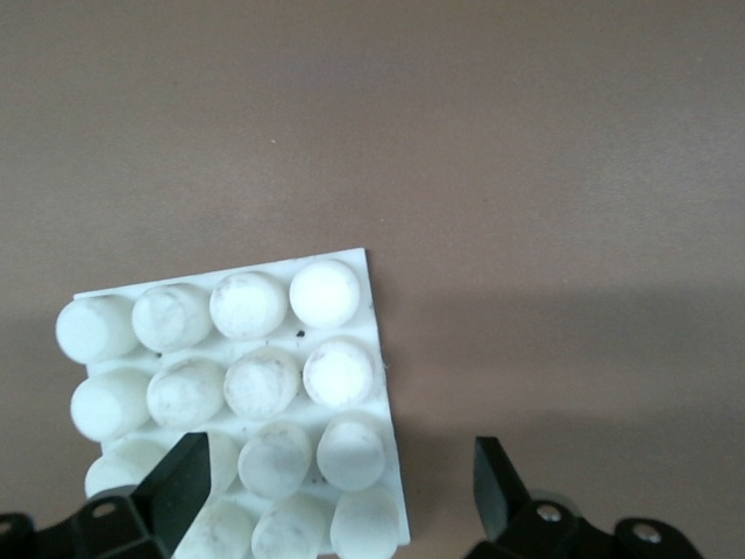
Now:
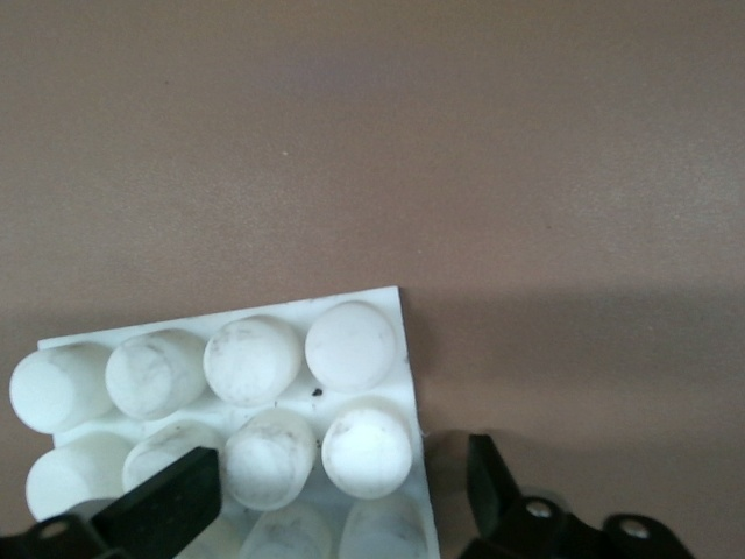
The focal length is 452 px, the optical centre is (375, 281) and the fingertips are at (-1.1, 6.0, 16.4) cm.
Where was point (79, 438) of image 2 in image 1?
[110, 370]
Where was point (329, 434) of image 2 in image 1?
[308, 361]
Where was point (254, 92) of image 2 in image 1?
[247, 90]
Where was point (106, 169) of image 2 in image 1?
[126, 154]
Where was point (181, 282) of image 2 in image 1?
[189, 246]
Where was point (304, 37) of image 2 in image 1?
[288, 45]
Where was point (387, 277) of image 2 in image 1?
[355, 241]
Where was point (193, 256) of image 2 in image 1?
[199, 225]
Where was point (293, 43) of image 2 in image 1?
[280, 50]
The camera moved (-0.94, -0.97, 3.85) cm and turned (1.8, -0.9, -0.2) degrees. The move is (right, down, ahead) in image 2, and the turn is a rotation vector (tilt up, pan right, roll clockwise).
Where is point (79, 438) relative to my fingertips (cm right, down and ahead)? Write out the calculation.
Match in image 1: (110, 370)
Lens distortion: small
Without the rotation = (110, 370) rotated by (-1.8, 0.9, 0.2) degrees = (117, 383)
Shift in y = 383 − 438 = -55 px
Pixels from centre = 383 − 281 = 102 px
Depth = (focal length × move down − pixels from centre × move ahead) / shift = (452 × (-0.97) − 102 × 3.85) / (-55) = (-438.44 − 392.7) / (-55) = -831.14 / (-55) = 15.1 cm
Right of the camera = (x − centre x) × depth / focal length = (79 − 375) × 15.1 / 452 = -9.9 cm
Down from the camera = (y − centre y) × depth / focal length = (438 − 281) × 15.1 / 452 = 5.2 cm
Offset = (right, down, depth) − fingertips = (-9.9, 5.2, 15.1) − (-1.1, 6.0, 16.4) = (-8.8, -0.8, -1.3) cm
Between the fingers? no
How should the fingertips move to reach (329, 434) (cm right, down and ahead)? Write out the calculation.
Match in image 1: (308, 361)
Lens distortion: small
Without the rotation = (308, 361) rotated by (-1.8, 0.9, 0.2) degrees = (315, 375)
Shift in y = 375 − 434 = -59 px
Pixels from centre = 375 − 281 = 94 px
Depth = (focal length × move down − pixels from centre × move ahead) / shift = (452 × (-0.97) − 94 × 3.85) / (-59) = (-438.44 − 361.9) / (-59) = -800.34 / (-59) = 13.6 cm
Right of the camera = (x − centre x) × depth / focal length = (329 − 375) × 13.6 / 452 = -1.4 cm
Down from the camera = (y − centre y) × depth / focal length = (434 − 281) × 13.6 / 452 = 4.6 cm
Offset = (right, down, depth) − fingertips = (-1.4, 4.6, 13.6) − (-1.1, 6.0, 16.4) = (-0.3, -1.4, -2.8) cm
Between the fingers? maybe
